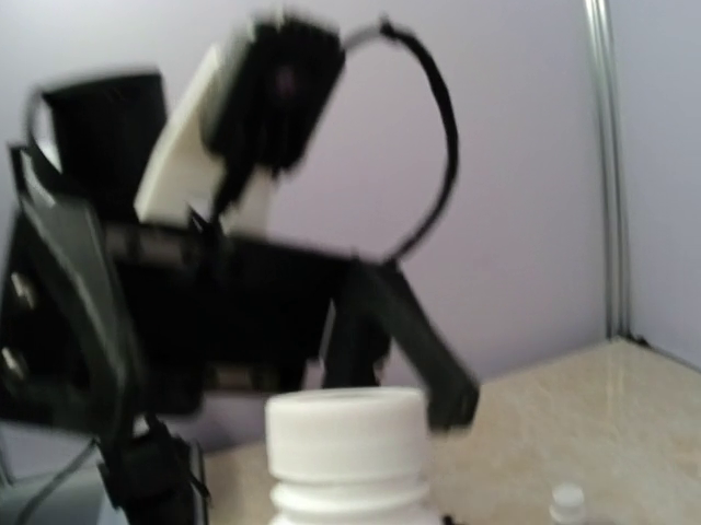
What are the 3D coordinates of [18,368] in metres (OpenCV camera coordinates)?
(-0.089, 0.029, 0.138)

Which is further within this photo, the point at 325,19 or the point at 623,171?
the point at 623,171

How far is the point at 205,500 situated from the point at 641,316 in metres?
0.76

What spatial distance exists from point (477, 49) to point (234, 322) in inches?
28.28

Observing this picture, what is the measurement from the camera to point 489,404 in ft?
2.52

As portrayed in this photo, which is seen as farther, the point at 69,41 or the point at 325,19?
the point at 325,19

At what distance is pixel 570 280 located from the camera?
2.996 feet

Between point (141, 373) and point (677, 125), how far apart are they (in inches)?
33.62

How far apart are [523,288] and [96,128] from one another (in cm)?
78.0

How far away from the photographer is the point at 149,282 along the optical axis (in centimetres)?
18.0

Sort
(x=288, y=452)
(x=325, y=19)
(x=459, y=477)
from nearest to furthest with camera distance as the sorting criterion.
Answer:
(x=288, y=452) < (x=459, y=477) < (x=325, y=19)

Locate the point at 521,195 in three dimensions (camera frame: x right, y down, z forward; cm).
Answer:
(27.8, -10.7, 85.4)

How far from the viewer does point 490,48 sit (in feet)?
2.60

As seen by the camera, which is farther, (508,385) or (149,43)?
(508,385)

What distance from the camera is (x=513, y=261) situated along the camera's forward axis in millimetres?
872

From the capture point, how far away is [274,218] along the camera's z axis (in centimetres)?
75.3

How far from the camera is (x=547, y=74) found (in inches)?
32.61

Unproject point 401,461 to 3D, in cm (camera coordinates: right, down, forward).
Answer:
(0.8, 2.9, 7.9)

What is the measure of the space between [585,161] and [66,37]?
79.5 centimetres

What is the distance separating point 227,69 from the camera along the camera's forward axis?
170 mm

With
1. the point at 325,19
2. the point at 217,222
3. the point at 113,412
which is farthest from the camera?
the point at 325,19

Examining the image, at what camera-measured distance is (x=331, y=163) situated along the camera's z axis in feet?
2.49
